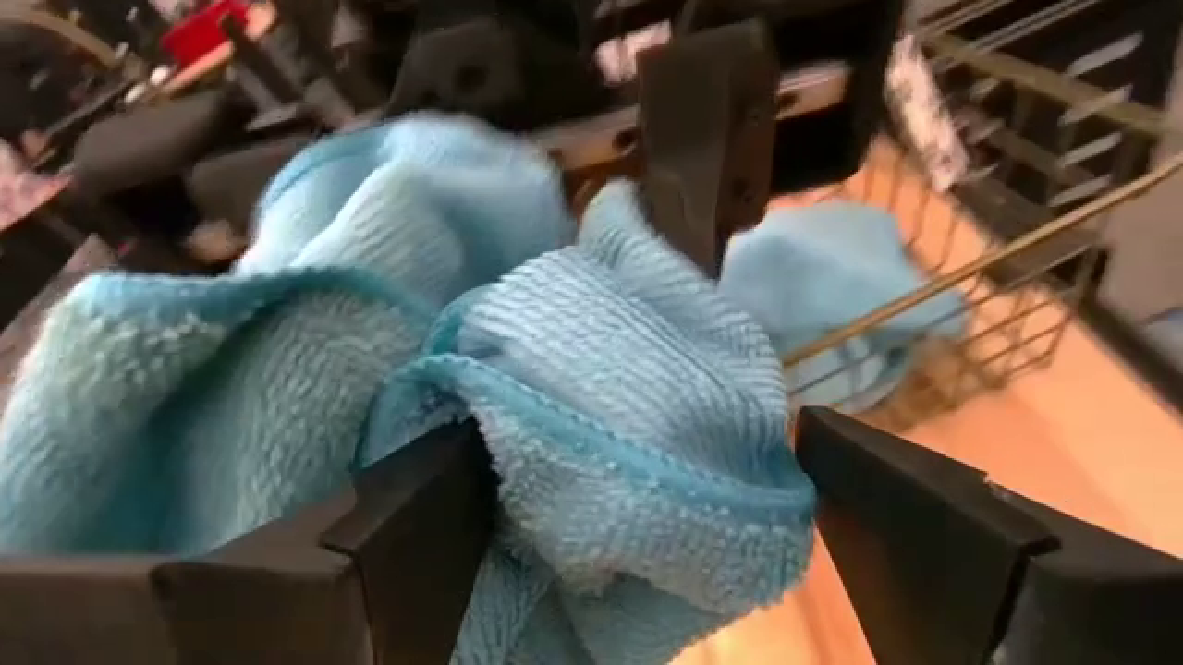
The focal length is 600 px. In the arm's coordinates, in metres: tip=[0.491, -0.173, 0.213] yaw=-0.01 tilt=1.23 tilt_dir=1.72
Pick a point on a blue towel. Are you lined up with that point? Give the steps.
Blue towel: at (610, 425)
Spot straight below the gripper: (651, 442)
Offset right in the picture: about 0.000 m
Offset up in the picture: about -0.010 m (as if seen from straight overhead; perspective puts the point's pixel above the landing spot)
Picture right, in the arm's axes = (cos(yaw), sin(yaw)) = (cos(-0.01), sin(-0.01)) = (1.000, -0.010)
Picture up, in the arm's axes = (-sin(yaw), cos(yaw)) = (0.010, 1.000)
Move = offset right * picture right + offset up * picture up = 0.000 * (1.000, -0.010) + (-0.010) * (0.010, 1.000) = (0.000, -0.010) m
Target = tip + move = (0.491, -0.173) + (0.000, -0.010) = (0.491, -0.183) m
Distance to move = sqrt(0.000^2 + (-0.010)^2) = 0.010 m
Lined up (within 0.02 m)? 0.010 < 0.02, so yes
